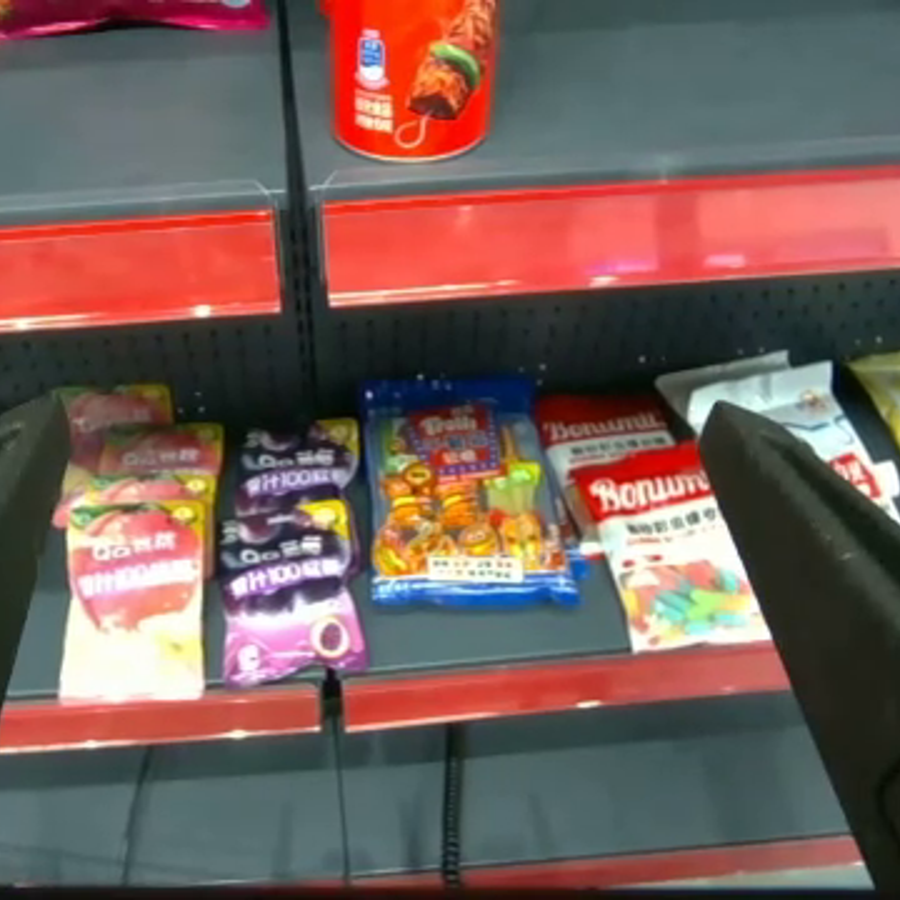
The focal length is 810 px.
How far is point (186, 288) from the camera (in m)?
0.313
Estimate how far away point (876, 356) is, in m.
0.820
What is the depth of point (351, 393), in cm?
78.8
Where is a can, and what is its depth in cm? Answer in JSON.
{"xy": [416, 46], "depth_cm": 29.1}
